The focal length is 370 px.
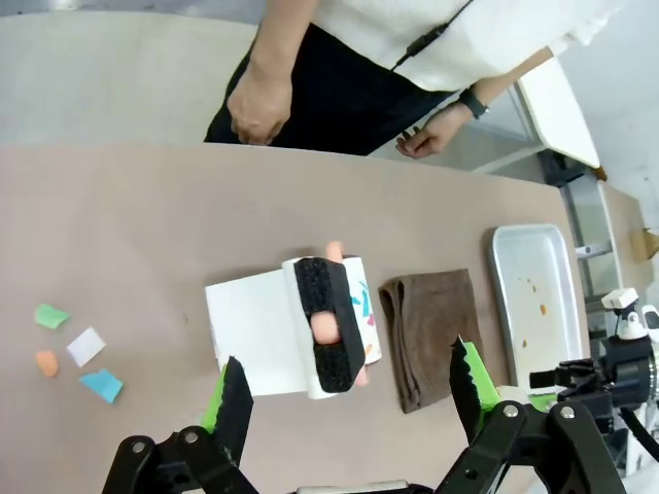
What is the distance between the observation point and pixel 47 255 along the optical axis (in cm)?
24.7

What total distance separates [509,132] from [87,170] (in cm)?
284.4

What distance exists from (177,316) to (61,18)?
1.526 m

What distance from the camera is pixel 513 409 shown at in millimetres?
91

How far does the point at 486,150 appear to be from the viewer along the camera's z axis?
222.1cm

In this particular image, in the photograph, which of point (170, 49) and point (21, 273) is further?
point (170, 49)

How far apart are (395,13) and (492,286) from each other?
0.431m

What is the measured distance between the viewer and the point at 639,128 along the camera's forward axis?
270.6cm

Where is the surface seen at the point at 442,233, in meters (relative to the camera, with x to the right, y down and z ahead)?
(0.152, -0.048, 0.522)

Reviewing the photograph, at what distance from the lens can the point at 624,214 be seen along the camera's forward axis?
5.976 ft

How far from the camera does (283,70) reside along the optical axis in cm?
42.1

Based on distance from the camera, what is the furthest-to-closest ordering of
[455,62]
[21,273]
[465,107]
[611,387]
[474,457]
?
[465,107] > [455,62] > [611,387] > [21,273] > [474,457]

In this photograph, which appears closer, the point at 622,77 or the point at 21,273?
the point at 21,273

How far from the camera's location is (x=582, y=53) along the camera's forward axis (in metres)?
2.225

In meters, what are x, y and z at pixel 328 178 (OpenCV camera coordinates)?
(-0.009, -0.102, 0.424)

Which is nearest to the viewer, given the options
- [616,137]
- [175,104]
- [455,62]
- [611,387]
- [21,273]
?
[21,273]

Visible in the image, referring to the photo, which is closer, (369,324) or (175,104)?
(369,324)

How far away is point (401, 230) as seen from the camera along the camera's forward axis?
47.6 cm

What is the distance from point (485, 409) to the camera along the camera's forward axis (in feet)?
0.319

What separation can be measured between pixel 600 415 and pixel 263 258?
401 millimetres

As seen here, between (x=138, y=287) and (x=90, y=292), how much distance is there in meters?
0.044

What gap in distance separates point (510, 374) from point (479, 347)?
0.360 feet

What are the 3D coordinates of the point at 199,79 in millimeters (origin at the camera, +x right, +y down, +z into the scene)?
(-532, -720, 1247)
